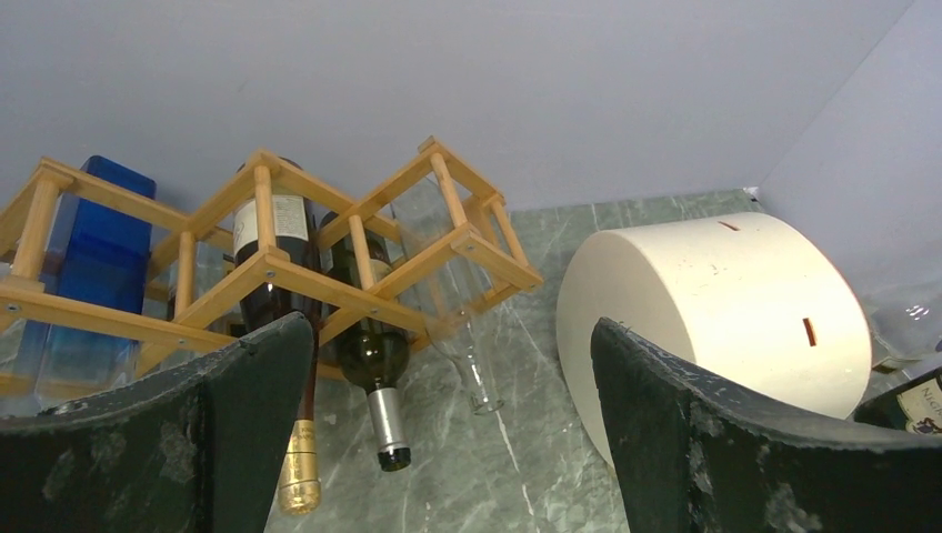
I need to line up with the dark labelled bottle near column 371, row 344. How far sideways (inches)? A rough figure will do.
left: 4
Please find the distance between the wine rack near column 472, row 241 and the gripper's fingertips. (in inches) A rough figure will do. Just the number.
9
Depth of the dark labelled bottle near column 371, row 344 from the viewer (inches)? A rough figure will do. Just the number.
18
